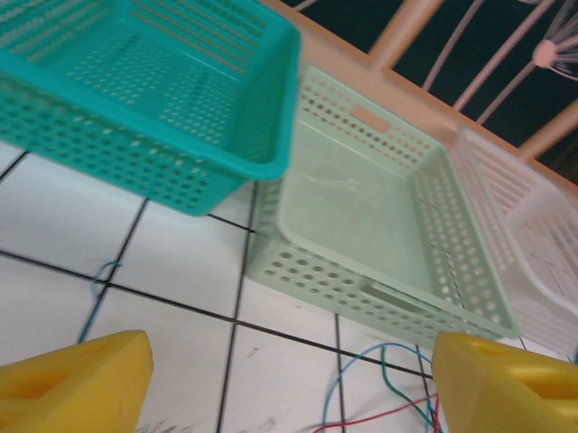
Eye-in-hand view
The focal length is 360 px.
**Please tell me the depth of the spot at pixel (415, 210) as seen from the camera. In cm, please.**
53.4 cm

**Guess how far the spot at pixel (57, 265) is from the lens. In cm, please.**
24.6 cm

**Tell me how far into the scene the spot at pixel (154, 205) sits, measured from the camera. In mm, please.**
318 mm

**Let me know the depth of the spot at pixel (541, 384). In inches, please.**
2.8 in

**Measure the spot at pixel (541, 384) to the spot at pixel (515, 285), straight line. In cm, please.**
36.9 cm

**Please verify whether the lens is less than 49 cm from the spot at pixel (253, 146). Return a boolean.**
True

